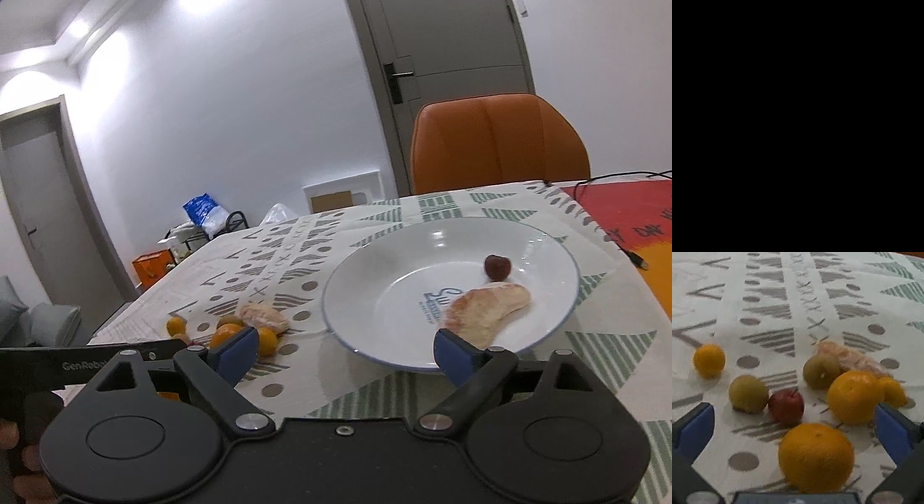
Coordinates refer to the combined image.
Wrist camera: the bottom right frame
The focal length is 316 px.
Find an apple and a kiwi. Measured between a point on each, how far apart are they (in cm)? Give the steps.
Apple: pixel (786, 407), depth: about 20.4 cm
Kiwi: pixel (749, 393), depth: about 20.7 cm
Offset across the image: about 2.6 cm
Depth offset = 20.7 - 20.4 = 0.3 cm
Distance = sqrt(offset across the image^2 + depth offset^2) = sqrt(2.6^2 + 0.3^2) = 2.6 cm
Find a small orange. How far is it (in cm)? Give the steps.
Location: (709, 360)
Edge pixels: (708, 344), (708, 379)
Size in the image = 379 - 344 = 35 px
Real size: about 2.7 cm
Depth = focal length * real size / size in the image = 316 * 2.7 / 35 = 24.4 cm
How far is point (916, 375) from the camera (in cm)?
26.7
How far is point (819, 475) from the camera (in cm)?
15.5
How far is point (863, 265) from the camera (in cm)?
45.7
